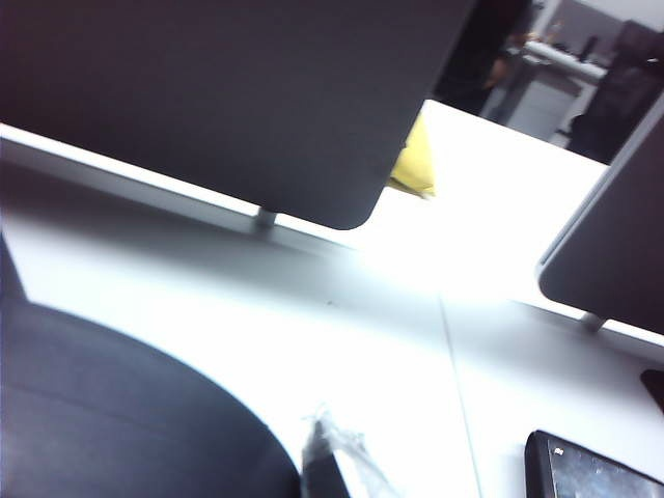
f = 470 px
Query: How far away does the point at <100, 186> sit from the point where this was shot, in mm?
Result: 470 millimeters.
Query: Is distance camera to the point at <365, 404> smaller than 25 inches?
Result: Yes.
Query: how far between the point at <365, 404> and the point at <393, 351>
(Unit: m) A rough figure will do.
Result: 0.07 meters.
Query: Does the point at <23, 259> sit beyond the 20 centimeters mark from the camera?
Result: Yes.
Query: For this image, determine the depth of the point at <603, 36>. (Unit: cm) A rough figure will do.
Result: 345 centimeters.
